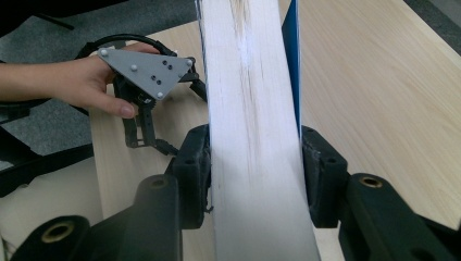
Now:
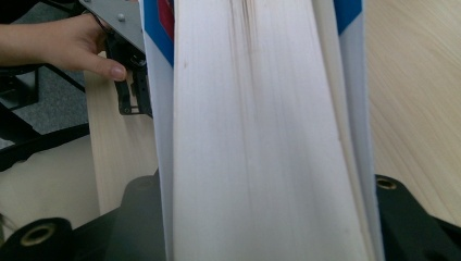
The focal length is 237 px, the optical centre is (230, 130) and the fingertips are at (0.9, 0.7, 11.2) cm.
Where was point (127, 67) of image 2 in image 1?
[134, 104]
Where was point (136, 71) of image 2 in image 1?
[142, 107]
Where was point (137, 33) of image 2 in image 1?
[148, 80]
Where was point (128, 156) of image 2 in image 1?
[133, 184]
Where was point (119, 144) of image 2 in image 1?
[123, 172]
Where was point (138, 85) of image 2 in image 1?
[144, 119]
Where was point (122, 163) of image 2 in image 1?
[127, 191]
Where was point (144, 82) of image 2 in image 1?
[149, 117]
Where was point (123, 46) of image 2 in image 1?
[132, 88]
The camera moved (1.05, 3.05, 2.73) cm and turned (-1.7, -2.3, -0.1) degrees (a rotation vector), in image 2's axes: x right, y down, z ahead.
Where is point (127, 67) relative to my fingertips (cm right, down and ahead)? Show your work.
Same point in image 1: (134, 104)
Lens distortion: small
Without the rotation = (134, 104) rotated by (1.7, 2.3, 0.1) degrees = (145, 97)
Shift in y = 97 − 67 = 30 px
Pixels from centre = 97 − 130 = -33 px
Depth = (focal length × move down − pixels from centre × move ahead) / shift = (237 × 3.05 − (-33) × 2.73) / 30 = (722.85 − (-90.09)) / 30 = 812.94 / 30 = 27.1 cm
Right of the camera = (x − centre x) × depth / focal length = (127 − 230) × 27.1 / 237 = -11.8 cm
Down from the camera = (y − centre y) × depth / focal length = (67 − 130) × 27.1 / 237 = -7.2 cm
From the fingertips = (right, down, depth) − fingertips = (-11.8, -7.2, 27.1) − (0.9, 0.7, 11.2) = (-12.7, -7.9, 15.9) cm
If I closed now, would that point be between the fingertips? no
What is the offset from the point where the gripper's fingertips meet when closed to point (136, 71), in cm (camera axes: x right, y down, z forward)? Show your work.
Same point in image 1: (142, 107)
Lens distortion: small
Without the rotation = (142, 107) rotated by (1.7, 2.3, 0.1) degrees = (152, 100)
Shift in y = 100 − 71 = 29 px
Pixels from centre = 100 − 130 = -30 px
Depth = (focal length × move down − pixels from centre × move ahead) / shift = (237 × 3.05 − (-30) × 2.73) / 29 = (722.85 − (-81.9)) / 29 = 804.75 / 29 = 27.8 cm
Right of the camera = (x − centre x) × depth / focal length = (136 − 230) × 27.8 / 237 = -11.0 cm
Down from the camera = (y − centre y) × depth / focal length = (71 − 130) × 27.8 / 237 = -6.9 cm
From the fingertips = (right, down, depth) − fingertips = (-11.0, -6.9, 27.8) − (0.9, 0.7, 11.2) = (-11.9, -7.6, 16.6) cm
If I closed now, would that point be between the fingertips? no
